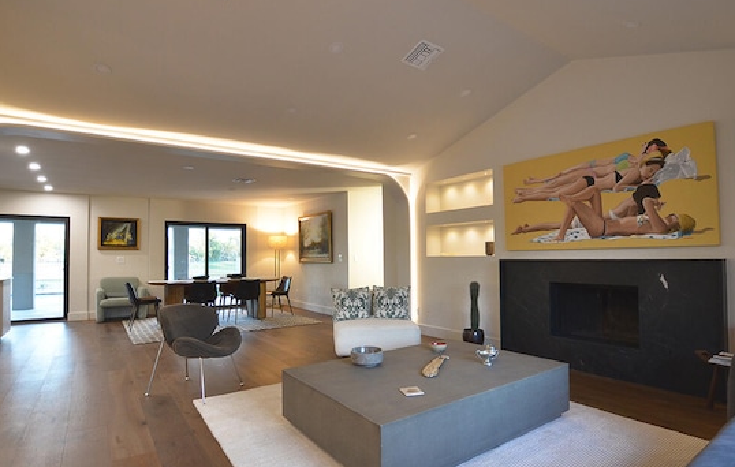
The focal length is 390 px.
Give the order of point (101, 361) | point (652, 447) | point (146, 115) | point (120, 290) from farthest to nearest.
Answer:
point (120, 290)
point (101, 361)
point (146, 115)
point (652, 447)

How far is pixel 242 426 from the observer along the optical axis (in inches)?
107

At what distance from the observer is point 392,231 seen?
6.71 meters

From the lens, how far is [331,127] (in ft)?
15.0

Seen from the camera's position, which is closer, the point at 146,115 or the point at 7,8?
the point at 7,8

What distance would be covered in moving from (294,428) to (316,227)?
655cm

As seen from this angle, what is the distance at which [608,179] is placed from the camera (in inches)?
153

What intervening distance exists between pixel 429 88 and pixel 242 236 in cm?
729

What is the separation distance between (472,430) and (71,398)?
133 inches

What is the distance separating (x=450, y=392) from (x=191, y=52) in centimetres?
310

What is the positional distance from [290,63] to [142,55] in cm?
113

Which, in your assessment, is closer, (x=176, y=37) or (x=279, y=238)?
(x=176, y=37)

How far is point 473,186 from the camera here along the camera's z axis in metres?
5.61

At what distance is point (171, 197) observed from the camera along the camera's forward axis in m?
8.85

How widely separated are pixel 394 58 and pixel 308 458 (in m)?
3.20

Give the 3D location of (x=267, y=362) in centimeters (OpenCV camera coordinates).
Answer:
(-116, 150, 449)

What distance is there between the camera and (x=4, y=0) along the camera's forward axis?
7.94ft

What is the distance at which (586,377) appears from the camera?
153 inches

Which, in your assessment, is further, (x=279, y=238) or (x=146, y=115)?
(x=279, y=238)

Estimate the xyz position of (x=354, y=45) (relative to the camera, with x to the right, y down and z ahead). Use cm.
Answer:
(-11, -156, 331)

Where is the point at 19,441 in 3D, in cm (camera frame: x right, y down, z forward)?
(-230, 138, 253)

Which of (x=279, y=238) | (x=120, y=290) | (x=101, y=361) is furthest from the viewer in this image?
(x=279, y=238)

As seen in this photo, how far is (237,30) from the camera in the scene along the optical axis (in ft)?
9.67
